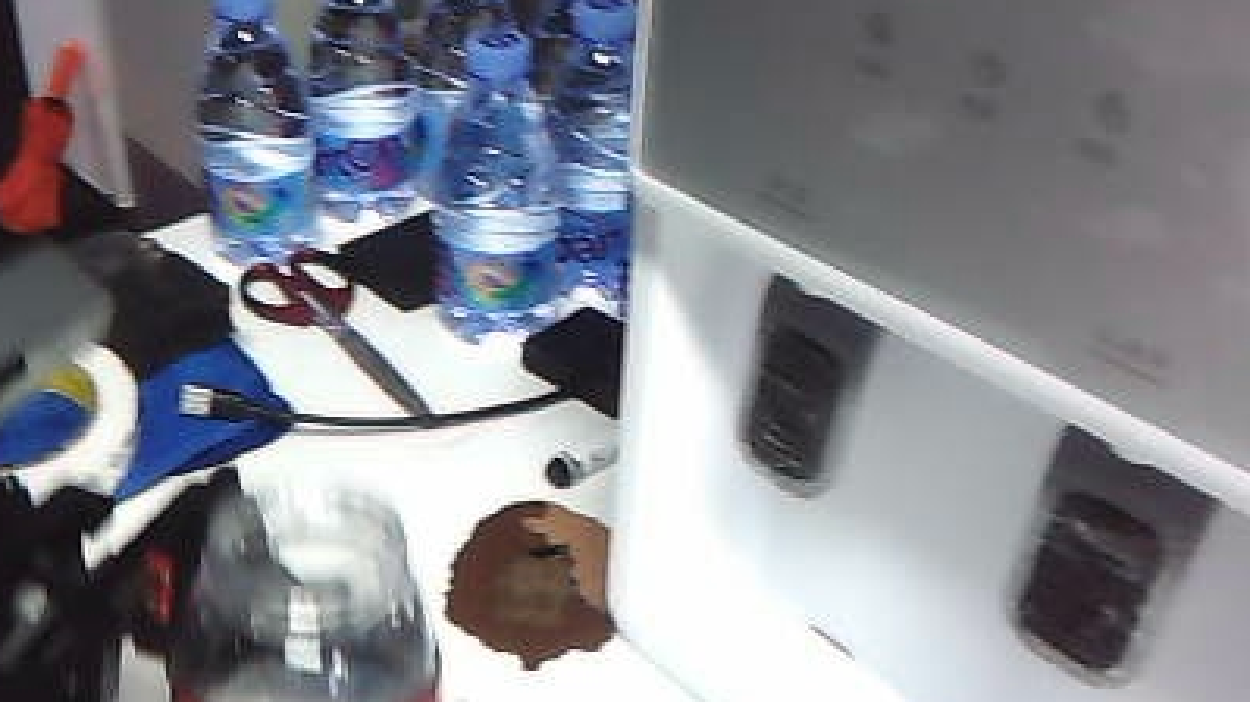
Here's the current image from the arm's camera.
Input: Does the bottle at (499, 167) surpass 4.1 centimetres in width?
Output: yes
Input: How long is the bottle at (499, 167) at its longest point? Report lengths in cm. No need to be exact. Say it as you would aloud.
Output: sixteen centimetres
Input: How far from the camera would you say the bottle at (499, 167) is? Report lengths in cm. No need to be exact. Say it as you would aloud.
Output: seventy-three centimetres
